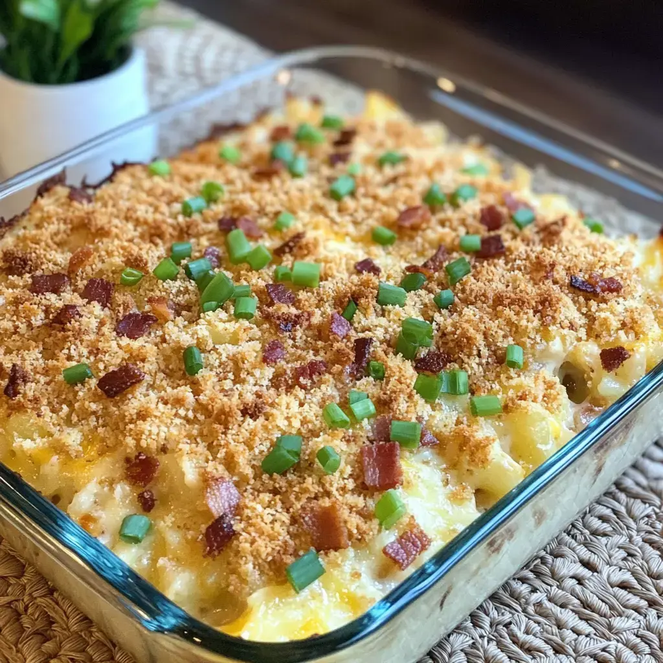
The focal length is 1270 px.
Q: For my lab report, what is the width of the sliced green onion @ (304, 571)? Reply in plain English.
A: That'd be about 0.4 inches.
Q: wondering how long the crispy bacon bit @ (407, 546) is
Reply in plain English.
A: Probably 0.6 inches.
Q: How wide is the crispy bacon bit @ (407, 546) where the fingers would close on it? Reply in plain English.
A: Somewhere near 0.4 inches.
